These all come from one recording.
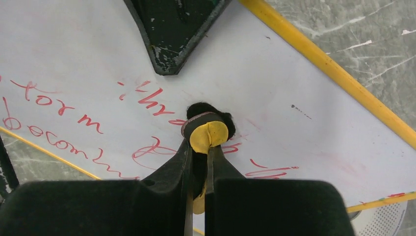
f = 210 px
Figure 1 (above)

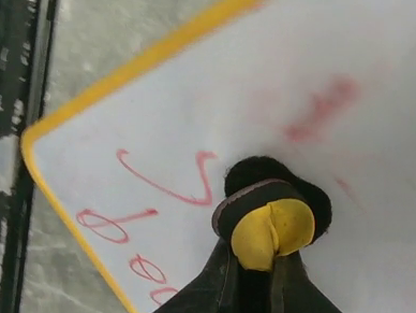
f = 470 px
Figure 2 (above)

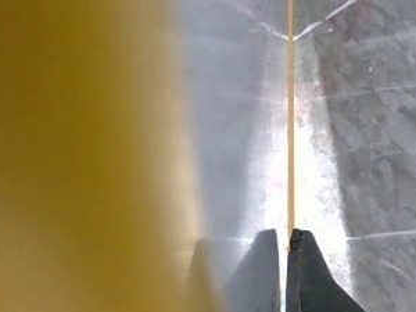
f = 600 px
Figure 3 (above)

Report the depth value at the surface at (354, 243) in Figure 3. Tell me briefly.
0.301 metres.

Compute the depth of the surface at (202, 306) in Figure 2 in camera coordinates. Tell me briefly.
0.093 metres from the camera.

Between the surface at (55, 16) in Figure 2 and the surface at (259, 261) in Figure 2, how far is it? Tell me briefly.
Roughly 0.172 metres.

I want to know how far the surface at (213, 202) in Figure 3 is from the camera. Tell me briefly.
0.320 metres, roughly.

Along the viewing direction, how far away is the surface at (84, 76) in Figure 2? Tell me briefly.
The depth is 0.244 metres.

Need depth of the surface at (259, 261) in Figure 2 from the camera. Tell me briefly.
Its depth is about 0.121 metres.

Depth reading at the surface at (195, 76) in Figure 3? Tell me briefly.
I'd say 0.325 metres.

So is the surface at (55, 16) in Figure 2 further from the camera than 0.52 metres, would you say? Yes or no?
no

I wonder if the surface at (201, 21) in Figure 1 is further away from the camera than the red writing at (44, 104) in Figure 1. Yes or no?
no

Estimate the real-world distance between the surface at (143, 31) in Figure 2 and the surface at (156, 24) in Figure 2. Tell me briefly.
About 0.007 metres.

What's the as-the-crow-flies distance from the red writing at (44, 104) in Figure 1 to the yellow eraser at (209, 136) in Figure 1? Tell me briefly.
Estimated: 0.156 metres.

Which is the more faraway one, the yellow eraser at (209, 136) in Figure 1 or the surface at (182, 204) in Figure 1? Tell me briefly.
It's the yellow eraser at (209, 136) in Figure 1.

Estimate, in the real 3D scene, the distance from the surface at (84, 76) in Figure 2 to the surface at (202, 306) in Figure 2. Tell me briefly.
Straight line: 0.176 metres.

